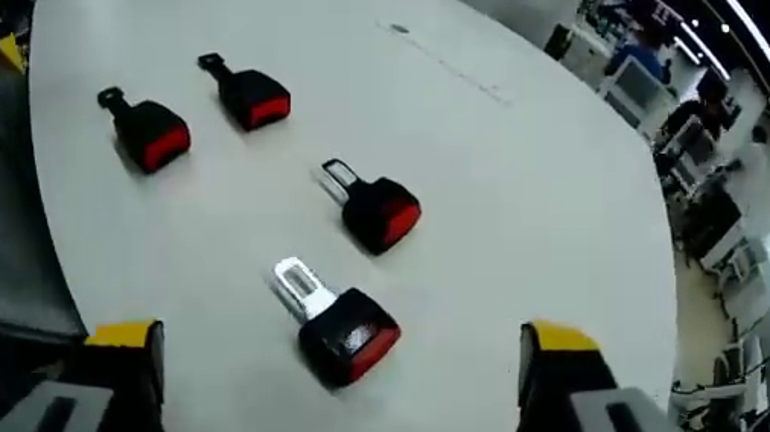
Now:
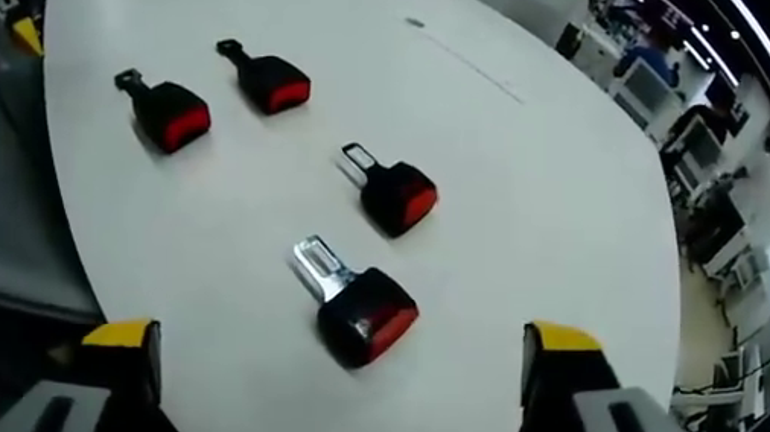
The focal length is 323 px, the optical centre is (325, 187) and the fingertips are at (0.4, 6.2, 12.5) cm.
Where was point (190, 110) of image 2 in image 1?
[170, 129]
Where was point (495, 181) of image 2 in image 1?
[479, 192]
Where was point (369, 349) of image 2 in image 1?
[350, 369]
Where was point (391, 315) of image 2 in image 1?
[373, 335]
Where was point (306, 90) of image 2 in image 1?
[286, 105]
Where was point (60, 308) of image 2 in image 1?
[45, 327]
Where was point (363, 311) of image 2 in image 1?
[345, 331]
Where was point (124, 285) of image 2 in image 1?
[108, 303]
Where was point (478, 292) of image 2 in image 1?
[462, 308]
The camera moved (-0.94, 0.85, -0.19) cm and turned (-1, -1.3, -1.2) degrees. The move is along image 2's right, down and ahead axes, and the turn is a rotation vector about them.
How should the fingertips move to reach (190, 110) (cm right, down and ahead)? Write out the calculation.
Match in image 1: (170, 129)
Lens distortion: large, but it has little effect on this depth
Corrected for the turn = (170, 129) rotated by (1, 1.3, 1.2) degrees = (180, 121)
Shift in y = 121 - 110 = 11 px
Pixels from centre = 121 - 187 = -66 px
Depth = (focal length * move down - pixels from centre * move ahead) / shift = (323 * 0.85 - (-66) * (-0.19)) / 11 = (274.55 - 12.54) / 11 = 262.01 / 11 = 23.8 cm
Right of the camera ≈ -10.8 cm
Down from the camera ≈ -6.2 cm
From the fingertips = (right, down, depth) - fingertips = (-10.8, -6.2, 23.8) - (0.4, 6.2, 12.5) = (-11.2, -12.4, 11.3) cm
Between the fingers? no
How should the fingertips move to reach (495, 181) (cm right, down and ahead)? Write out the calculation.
Match in image 1: (479, 192)
Lens distortion: too large to triangulate
Estimated depth ≈ 30.4 cm
Right of the camera ≈ 17.7 cm
Down from the camera ≈ -0.6 cm
From the fingertips = (right, down, depth) - fingertips = (17.7, -0.6, 30.4) - (0.4, 6.2, 12.5) = (17.3, -6.8, 17.9) cm
Between the fingers? no
